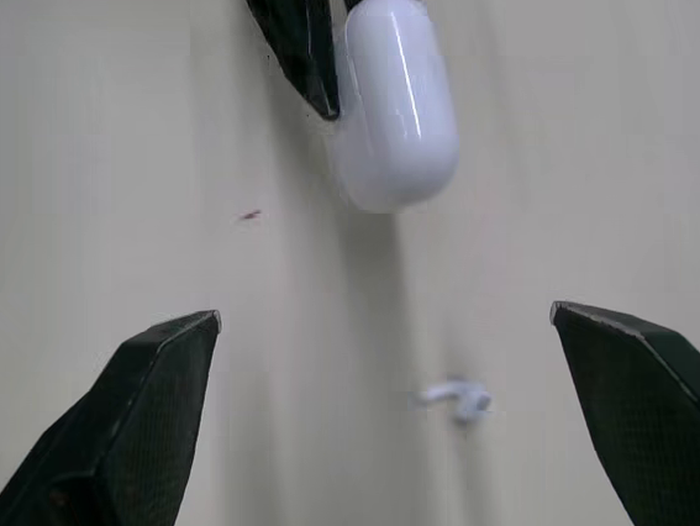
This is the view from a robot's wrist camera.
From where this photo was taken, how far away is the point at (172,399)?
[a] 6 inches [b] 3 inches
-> b
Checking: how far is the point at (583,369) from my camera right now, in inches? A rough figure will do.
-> 4 inches
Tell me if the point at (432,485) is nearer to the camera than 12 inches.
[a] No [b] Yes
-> b
